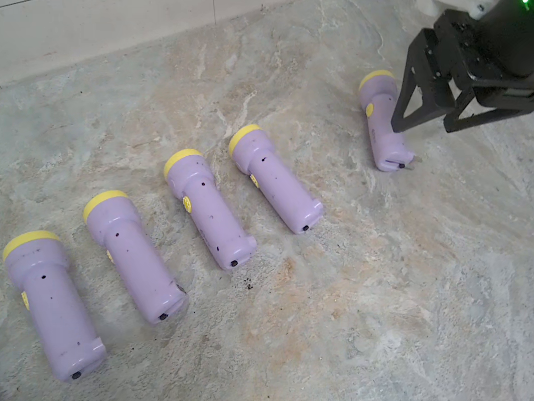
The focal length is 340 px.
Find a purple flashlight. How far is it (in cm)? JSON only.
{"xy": [34, 255], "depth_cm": 27.7}
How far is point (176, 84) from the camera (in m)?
0.449
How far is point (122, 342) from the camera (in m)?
0.286
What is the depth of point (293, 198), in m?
0.328
